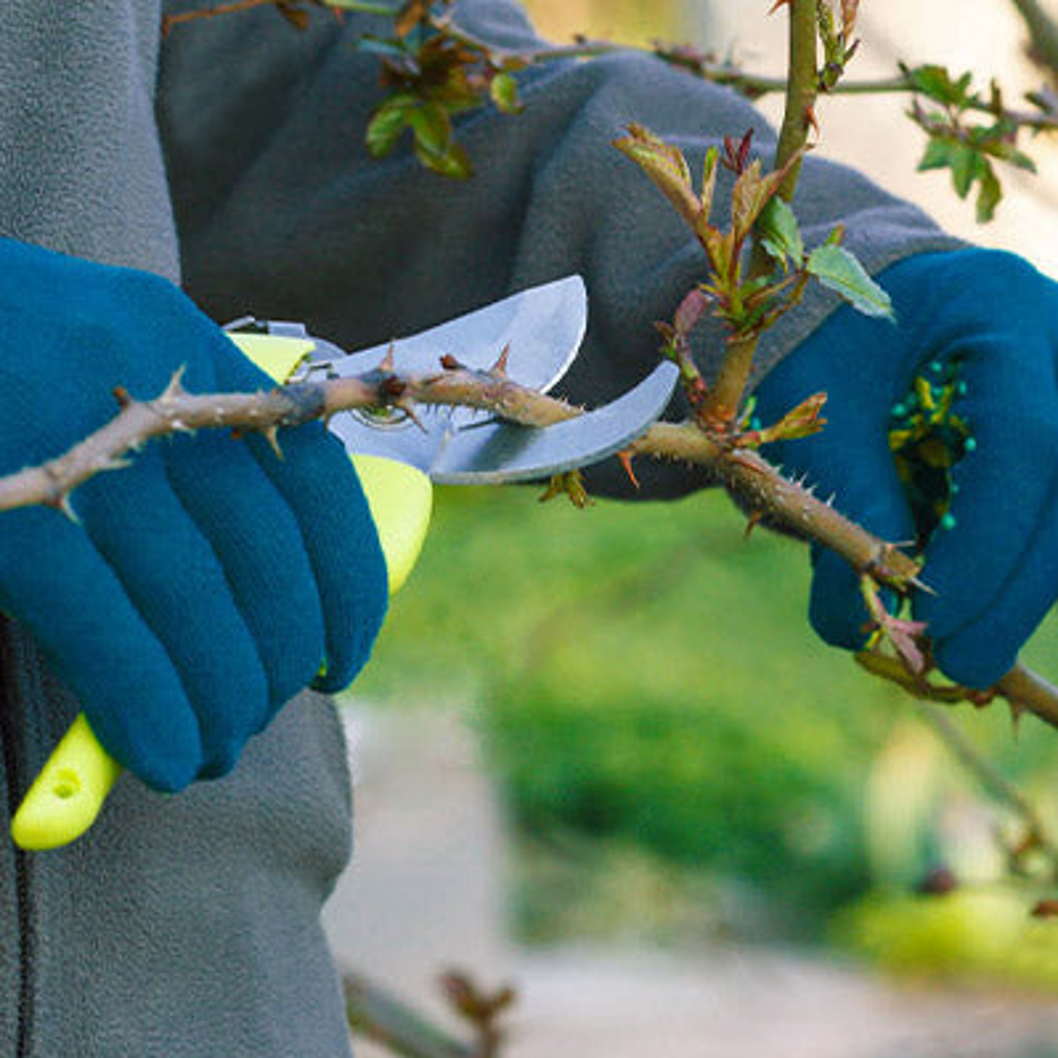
I need to know: is the metal blade seen at (515, 441) over 500 mm from the camera? True or false? -> true
quick check: the blue gardening glove seen at (1011, 468) or the surface at (346, 242) closer to cam? -> The blue gardening glove seen at (1011, 468), it seems.
Has the yellow handle grip seen at (91, 759) got more than 1300 mm of space between it and the camera? True or false? -> false
Which is closer to the camera if you compare the leaf cluster seen at (430, 67) and the surface at (749, 300)? -> Looks like the surface at (749, 300).
is the surface at (311, 269) nearer to camera compared to the surface at (282, 841)
True or false? -> false
From this vantage point, how far off is the pruning shears? -> About 741 mm from the camera.
How distant is the leaf cluster seen at (430, 67) from the metal blade seen at (515, 441)? -> 176 mm
